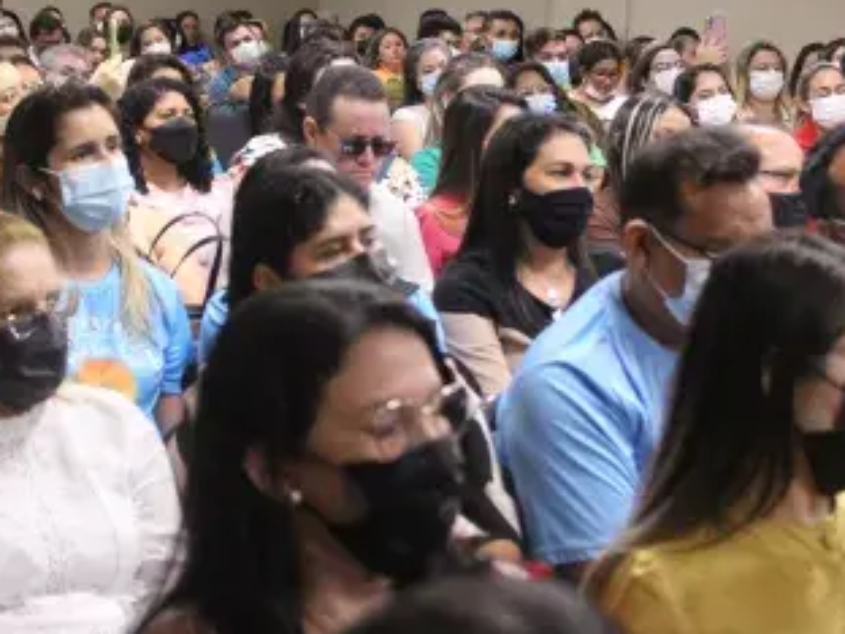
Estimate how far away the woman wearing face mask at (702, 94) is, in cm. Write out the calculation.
Opposite edges: (673, 96), (734, 96)
Physical size ≈ 27.2 cm
Size in the image = 734 − 673 = 61 px
Focal length ≈ 1750 px
Depth = focal length × physical size / size in the image = 1750 × 27.2 / 61 = 780.3 cm
